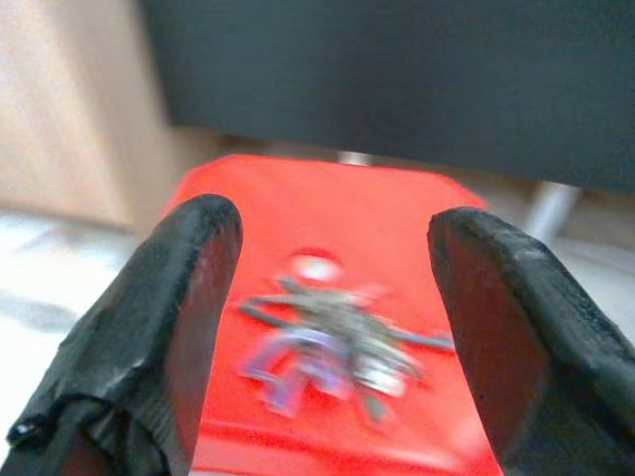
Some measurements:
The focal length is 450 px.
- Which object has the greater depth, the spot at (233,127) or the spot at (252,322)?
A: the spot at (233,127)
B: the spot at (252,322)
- A: the spot at (233,127)
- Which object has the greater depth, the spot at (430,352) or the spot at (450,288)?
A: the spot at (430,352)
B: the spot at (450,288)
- A: the spot at (430,352)
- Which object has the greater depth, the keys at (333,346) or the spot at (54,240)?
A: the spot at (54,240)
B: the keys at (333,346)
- A: the spot at (54,240)
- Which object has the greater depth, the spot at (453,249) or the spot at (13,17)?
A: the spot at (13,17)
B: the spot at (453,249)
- A: the spot at (13,17)
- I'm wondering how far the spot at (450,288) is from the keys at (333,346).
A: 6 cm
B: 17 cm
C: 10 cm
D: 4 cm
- B: 17 cm
